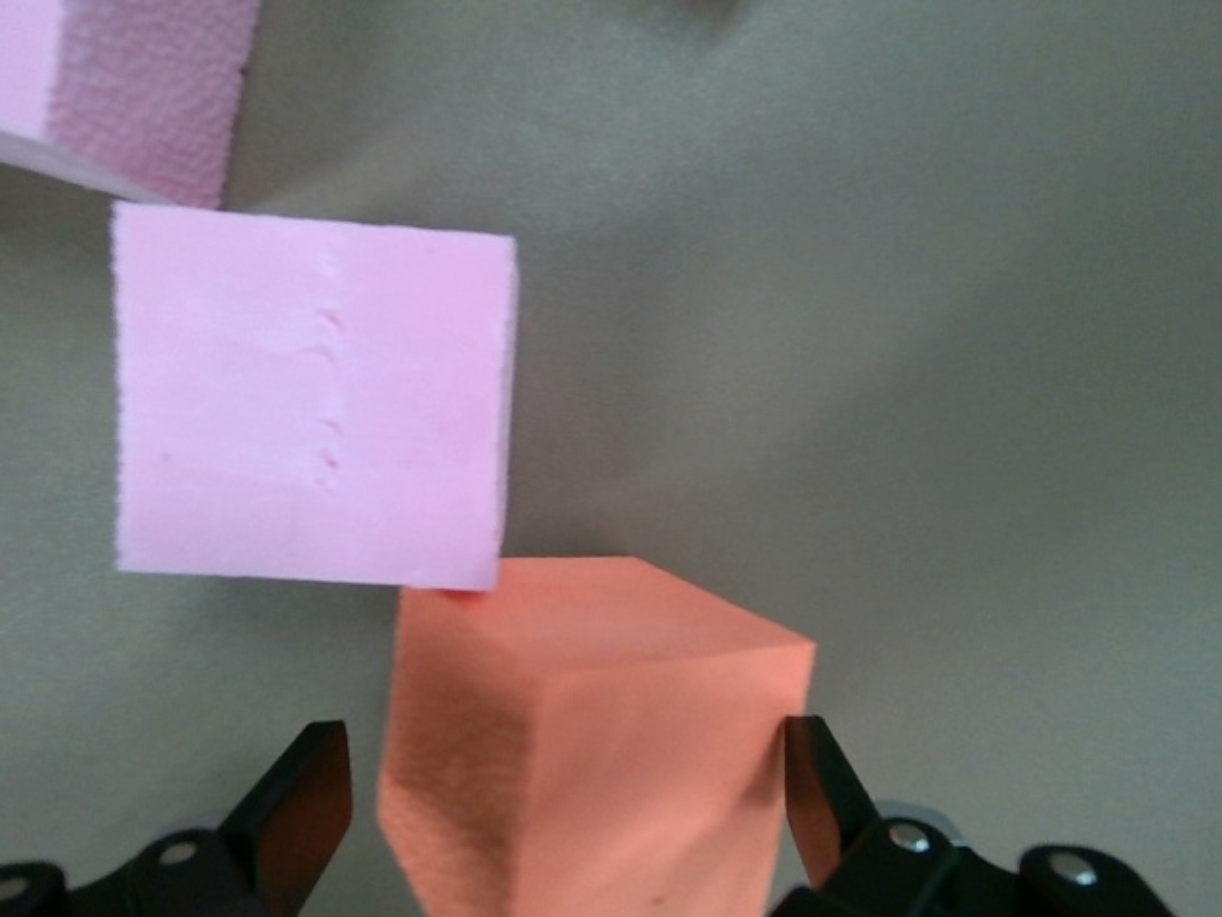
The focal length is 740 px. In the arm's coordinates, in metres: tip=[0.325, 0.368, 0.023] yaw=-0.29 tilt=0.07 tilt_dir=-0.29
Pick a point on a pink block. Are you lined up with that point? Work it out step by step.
Pink block: pixel (316, 367)
Going straight down, the gripper lands at: (566, 730)
Error right in the picture ~ -0.040 m
Error up in the picture ~ 0.080 m
Picture right, in the arm's axes = (cos(yaw), sin(yaw)) = (cos(-0.29), sin(-0.29)) = (0.958, -0.286)
Picture up, in the arm's axes = (-sin(yaw), cos(yaw)) = (0.286, 0.958)
Move = error right * picture right + error up * picture up = -0.040 * (0.958, -0.286) + 0.080 * (0.286, 0.958) = (-0.015, 0.088) m
Goal = tip + move = (0.325, 0.368) + (-0.015, 0.088) = (0.310, 0.456) m
Distance to move = sqrt((-0.015)**2 + 0.088**2) = 0.089 m
Lined up (within 0.02 m)? 0.089 >= 0.02, so no
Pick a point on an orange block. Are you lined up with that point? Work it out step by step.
Orange block: pixel (583, 759)
Going straight down, the gripper lands at: (566, 730)
Error right in the picture ~ 0.001 m
Error up in the picture ~ 0.016 m (measured in the arm's xy plane; from this camera angle, the point appears below the landing spot)
Picture right, in the arm's axes = (cos(yaw), sin(yaw)) = (cos(-0.29), sin(-0.29)) = (0.958, -0.286)
Picture up, in the arm's axes = (-sin(yaw), cos(yaw)) = (0.286, 0.958)
Move = error right * picture right + error up * picture up = 0.001 * (0.958, -0.286) + 0.016 * (0.286, 0.958) = (0.006, 0.015) m
Goal = tip + move = (0.325, 0.368) + (0.006, 0.015) = (0.331, 0.383) m
Distance to move = sqrt(0.006**2 + 0.015**2) = 0.016 m
Lined up (within 0.02 m)? 0.016 < 0.02, so yes
